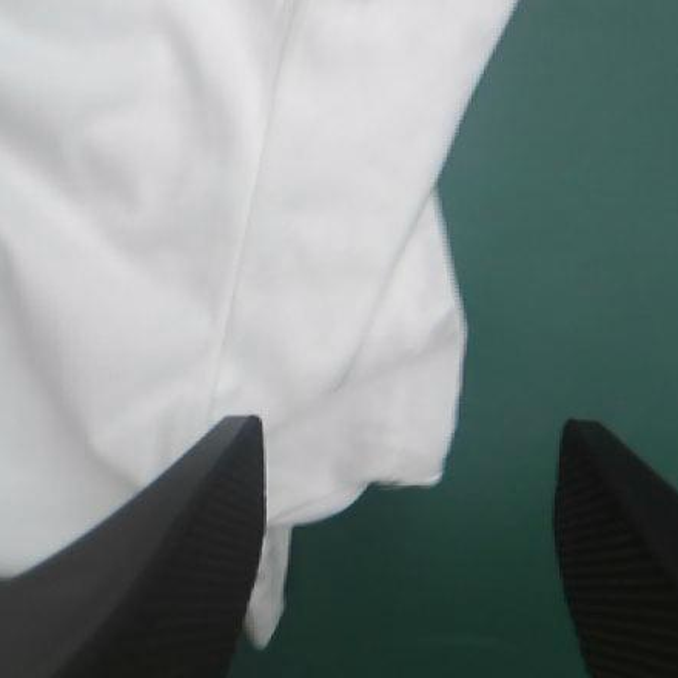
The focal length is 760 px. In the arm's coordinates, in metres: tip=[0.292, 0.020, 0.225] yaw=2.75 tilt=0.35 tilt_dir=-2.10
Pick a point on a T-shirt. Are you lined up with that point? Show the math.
T-shirt: at (176, 201)
Spot straight below the gripper: (385, 357)
Gap right in the picture: about -0.072 m
Gap up in the picture: about 0.053 m
Picture right, in the arm's axes = (cos(yaw), sin(yaw)) = (cos(2.75), sin(2.75)) = (-0.924, 0.382)
Picture up, in the arm's axes = (-sin(yaw), cos(yaw)) = (-0.382, -0.924)
Move = gap right * picture right + gap up * picture up = -0.072 * (-0.924, 0.382) + 0.053 * (-0.382, -0.924) = (0.046, -0.076) m
Target = tip + move = (0.292, 0.020) + (0.046, -0.076) = (0.338, -0.056) m
Length of the move = sqrt(0.046^2 + (-0.076)^2) = 0.089 m
Lined up (within 0.02 m)? 0.089 >= 0.02, so no
